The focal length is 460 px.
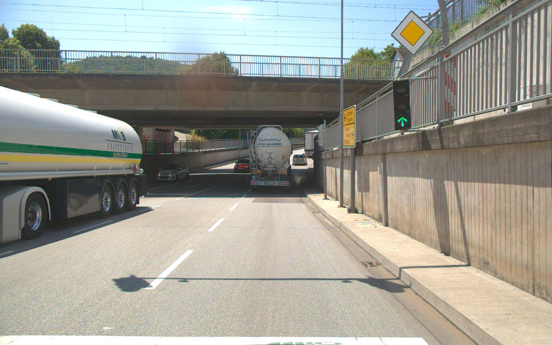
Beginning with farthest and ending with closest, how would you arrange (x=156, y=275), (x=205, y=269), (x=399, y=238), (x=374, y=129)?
(x=374, y=129) → (x=399, y=238) → (x=205, y=269) → (x=156, y=275)

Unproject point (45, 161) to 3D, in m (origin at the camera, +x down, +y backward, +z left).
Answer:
(-0.19, -10.80, 5.47)

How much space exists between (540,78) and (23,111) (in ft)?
32.3

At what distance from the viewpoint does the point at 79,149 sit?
41.0ft

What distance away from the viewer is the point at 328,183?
79.6ft

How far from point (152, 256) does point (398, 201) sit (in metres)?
5.79

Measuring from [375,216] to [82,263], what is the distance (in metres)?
8.44

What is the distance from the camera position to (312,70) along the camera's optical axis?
31400 mm

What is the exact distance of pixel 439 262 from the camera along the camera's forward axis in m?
7.26

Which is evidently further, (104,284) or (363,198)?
(363,198)

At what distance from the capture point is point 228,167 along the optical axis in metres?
58.4

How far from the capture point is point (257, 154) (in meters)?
26.6

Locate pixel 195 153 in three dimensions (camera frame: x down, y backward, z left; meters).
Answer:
(-1.79, -54.69, 9.97)

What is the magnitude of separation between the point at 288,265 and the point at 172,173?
3153 centimetres

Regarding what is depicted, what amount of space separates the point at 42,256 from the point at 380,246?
6.30 meters

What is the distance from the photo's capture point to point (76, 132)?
41.0 feet

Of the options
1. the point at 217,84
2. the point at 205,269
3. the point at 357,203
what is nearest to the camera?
the point at 205,269

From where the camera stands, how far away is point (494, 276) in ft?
20.5

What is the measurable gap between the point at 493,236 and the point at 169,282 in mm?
4552

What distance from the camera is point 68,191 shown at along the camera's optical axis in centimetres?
1223

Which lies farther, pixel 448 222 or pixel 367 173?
pixel 367 173

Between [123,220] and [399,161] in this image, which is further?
[123,220]

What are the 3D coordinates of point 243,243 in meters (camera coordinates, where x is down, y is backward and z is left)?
(1.55, -10.14, 0.80)
